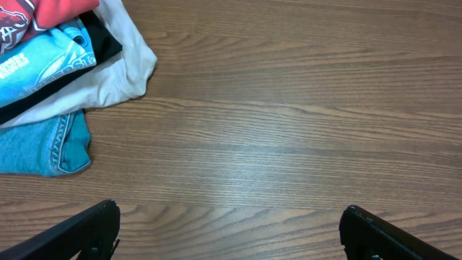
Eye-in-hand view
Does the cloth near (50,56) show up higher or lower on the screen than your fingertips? higher
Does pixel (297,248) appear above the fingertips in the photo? no
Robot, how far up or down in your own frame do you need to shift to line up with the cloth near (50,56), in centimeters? up by 3.3 cm
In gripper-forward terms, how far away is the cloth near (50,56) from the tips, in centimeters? 19.1 cm
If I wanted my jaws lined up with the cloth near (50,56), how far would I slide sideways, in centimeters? left by 19.7 cm
